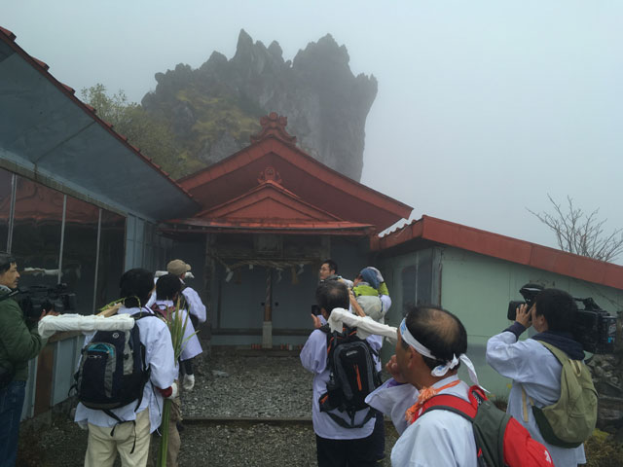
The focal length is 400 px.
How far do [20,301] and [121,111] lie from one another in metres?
31.3

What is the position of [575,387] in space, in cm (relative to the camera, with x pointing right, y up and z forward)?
(156, -91, 238)

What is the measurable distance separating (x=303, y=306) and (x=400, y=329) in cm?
926

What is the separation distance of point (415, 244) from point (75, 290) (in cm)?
557

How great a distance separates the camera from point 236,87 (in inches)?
2362

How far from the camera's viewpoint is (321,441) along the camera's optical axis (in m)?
2.95

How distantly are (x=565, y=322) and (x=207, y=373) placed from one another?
283 inches

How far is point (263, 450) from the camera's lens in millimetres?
4797

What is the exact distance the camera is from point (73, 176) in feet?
17.6

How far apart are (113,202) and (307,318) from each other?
19.1ft

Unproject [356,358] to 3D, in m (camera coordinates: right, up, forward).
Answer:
(0.31, -0.85, 2.74)

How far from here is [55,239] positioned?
5.04m

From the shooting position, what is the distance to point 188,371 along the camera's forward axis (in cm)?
446

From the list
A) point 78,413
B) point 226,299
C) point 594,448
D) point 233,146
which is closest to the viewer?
point 78,413

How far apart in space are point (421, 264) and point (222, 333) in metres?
5.74

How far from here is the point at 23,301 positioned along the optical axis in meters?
2.71

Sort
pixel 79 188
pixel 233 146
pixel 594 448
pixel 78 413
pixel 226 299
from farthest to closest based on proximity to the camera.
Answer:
pixel 233 146 → pixel 226 299 → pixel 79 188 → pixel 594 448 → pixel 78 413

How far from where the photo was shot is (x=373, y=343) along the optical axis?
3283 mm

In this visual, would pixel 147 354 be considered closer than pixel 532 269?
Yes

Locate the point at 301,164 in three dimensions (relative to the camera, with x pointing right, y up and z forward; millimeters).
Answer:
(-267, 1791, 10516)

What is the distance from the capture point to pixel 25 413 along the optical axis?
4383 mm

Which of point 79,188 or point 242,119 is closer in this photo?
point 79,188
